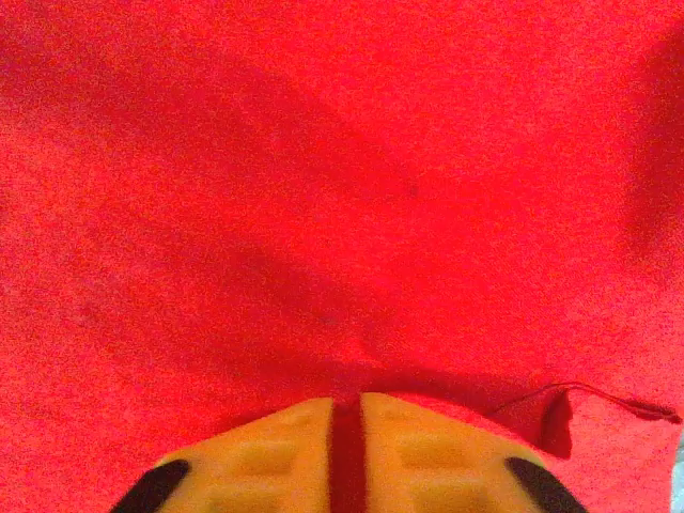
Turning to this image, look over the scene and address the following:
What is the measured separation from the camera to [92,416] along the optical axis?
0.248ft

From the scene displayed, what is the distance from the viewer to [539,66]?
77mm

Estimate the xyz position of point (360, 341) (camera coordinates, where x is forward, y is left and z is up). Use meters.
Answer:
(0.093, -0.004, -0.019)

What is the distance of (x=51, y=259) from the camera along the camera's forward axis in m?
0.060

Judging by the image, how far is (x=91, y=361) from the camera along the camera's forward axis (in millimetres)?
70

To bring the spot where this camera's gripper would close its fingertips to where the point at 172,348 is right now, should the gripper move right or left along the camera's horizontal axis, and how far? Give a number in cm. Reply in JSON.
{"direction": "left", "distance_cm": 3.2}

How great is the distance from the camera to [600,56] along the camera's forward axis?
0.081 meters

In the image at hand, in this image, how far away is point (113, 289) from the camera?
0.216 feet

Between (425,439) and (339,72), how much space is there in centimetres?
6.2

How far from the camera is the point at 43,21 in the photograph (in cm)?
4.7

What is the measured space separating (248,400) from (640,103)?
0.351 ft

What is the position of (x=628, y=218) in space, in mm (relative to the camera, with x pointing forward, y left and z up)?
(105, -73, 10)

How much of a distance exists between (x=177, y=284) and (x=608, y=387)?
0.144 meters

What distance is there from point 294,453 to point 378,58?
65 millimetres

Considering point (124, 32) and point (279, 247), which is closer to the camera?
point (124, 32)

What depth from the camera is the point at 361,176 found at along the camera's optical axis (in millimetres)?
73

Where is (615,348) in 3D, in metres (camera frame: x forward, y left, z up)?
(0.132, -0.087, -0.029)

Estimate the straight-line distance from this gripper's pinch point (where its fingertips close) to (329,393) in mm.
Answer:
6

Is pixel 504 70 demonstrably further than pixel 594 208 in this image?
No

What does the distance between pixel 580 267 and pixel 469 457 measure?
66mm

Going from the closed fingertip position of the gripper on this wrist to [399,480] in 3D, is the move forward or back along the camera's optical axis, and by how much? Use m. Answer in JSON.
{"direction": "back", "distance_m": 0.035}

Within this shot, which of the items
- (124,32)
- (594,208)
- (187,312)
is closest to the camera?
(124,32)

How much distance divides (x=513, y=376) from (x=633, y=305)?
0.043m

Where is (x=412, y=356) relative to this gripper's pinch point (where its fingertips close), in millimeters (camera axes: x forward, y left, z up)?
(8, -16, 11)

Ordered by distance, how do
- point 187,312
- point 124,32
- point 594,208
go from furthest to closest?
point 594,208 → point 187,312 → point 124,32

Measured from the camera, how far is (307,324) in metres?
0.084

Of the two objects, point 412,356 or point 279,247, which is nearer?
point 279,247
